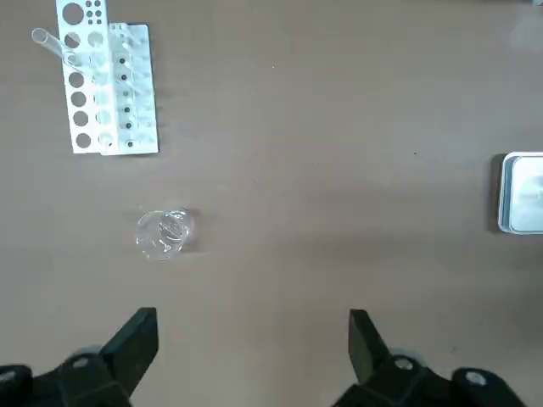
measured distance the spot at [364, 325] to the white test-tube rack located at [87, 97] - 52.2 centimetres
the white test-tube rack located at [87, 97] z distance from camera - 48.6 centimetres
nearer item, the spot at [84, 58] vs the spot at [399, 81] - the spot at [84, 58]
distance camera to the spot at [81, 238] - 60.6 centimetres
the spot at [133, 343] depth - 11.8 centimetres
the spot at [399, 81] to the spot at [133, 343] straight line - 61.4 centimetres
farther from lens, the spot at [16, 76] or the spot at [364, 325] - the spot at [16, 76]
